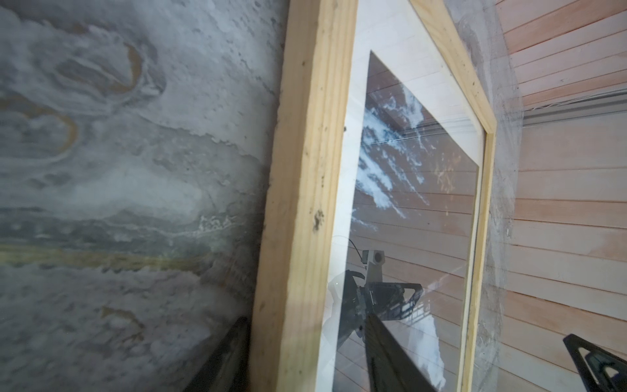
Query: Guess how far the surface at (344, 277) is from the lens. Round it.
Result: 12 cm
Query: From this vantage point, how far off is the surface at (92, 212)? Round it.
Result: 6 cm
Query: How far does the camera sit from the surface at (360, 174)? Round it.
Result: 12 cm
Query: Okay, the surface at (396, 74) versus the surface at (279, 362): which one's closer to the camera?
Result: The surface at (279, 362)
